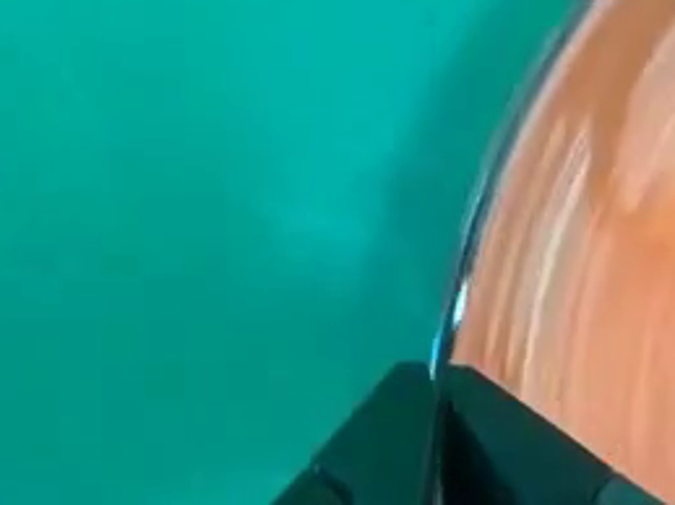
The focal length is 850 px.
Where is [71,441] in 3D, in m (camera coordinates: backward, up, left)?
(-0.160, -0.036, 0.050)

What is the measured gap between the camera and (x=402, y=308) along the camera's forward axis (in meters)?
0.173

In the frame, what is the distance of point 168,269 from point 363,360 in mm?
43

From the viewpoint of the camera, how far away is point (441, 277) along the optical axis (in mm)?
174

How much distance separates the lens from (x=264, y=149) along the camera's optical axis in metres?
0.164

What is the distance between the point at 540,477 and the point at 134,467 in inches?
4.29

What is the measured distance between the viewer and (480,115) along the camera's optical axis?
6.84 inches

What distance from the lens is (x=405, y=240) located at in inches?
6.78

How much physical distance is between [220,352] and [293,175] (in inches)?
1.47

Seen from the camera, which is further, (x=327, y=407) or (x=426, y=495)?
(x=327, y=407)

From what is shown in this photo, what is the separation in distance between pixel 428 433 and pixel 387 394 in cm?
1.2

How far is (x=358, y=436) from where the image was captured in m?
0.082

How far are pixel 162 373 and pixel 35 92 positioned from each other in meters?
0.057

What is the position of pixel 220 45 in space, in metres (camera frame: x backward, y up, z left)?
(-0.161, 0.039, 0.022)

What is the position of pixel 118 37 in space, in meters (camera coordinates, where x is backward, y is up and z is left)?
(-0.157, 0.040, 0.040)

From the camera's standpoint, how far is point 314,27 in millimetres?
165

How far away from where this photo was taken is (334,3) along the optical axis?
16.5 centimetres

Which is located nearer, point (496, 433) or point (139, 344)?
point (496, 433)

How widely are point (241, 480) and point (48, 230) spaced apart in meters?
0.061

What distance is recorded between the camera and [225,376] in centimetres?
16.6
